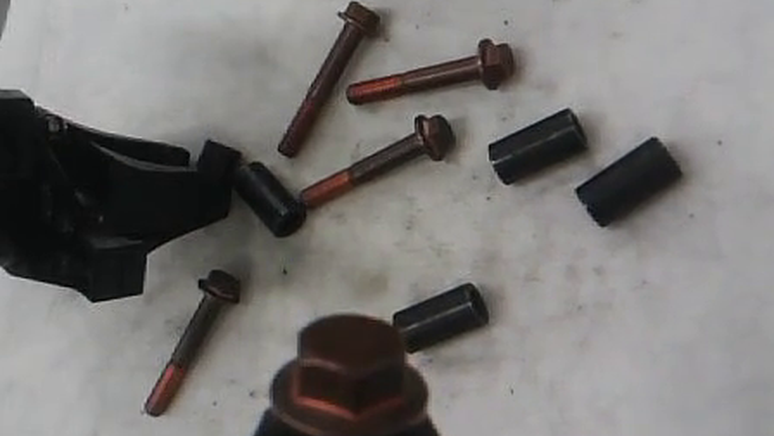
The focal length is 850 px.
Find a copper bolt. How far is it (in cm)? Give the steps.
Position in the image: (361, 21)
Endpoints: (278, 147), (367, 9)
Size in pixels = √((367 - 278)² + (147 - 9)²) = 164 px
True size ≈ 7.1 cm
Distance from the camera = focal length × true size / size in pixels = 850 × 7.1 / 164 = 36.8 cm
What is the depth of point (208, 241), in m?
0.400
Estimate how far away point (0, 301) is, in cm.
45.5
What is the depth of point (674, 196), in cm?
30.8
